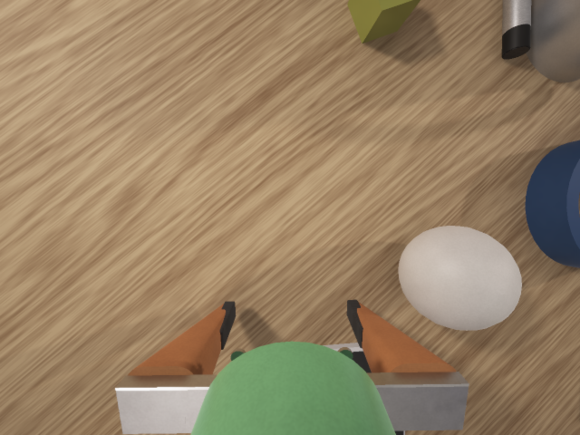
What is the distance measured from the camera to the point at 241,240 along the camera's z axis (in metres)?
0.152

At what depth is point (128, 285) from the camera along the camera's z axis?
0.474ft

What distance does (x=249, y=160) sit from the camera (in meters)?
0.152

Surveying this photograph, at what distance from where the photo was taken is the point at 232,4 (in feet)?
0.488

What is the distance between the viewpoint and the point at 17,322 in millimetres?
137

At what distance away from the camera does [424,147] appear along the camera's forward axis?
6.54 inches

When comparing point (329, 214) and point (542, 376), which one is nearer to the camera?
point (329, 214)

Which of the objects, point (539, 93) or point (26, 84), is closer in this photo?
point (26, 84)

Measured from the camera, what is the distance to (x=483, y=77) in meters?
0.171

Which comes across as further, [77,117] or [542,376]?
[542,376]

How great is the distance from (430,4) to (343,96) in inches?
3.47

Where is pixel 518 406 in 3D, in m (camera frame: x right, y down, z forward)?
(0.167, 0.138, 0.179)

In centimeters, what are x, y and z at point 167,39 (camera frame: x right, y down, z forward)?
(-7.3, -10.5, 14.5)

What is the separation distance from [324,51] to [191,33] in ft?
0.268

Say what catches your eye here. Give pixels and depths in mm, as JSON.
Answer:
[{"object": "ball", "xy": [459, 277], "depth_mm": 114}, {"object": "cube", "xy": [379, 16], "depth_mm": 138}, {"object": "battery", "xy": [516, 28], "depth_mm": 160}]

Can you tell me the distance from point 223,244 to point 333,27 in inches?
6.08

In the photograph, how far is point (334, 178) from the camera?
0.521ft

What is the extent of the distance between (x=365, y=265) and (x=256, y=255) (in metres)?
0.072
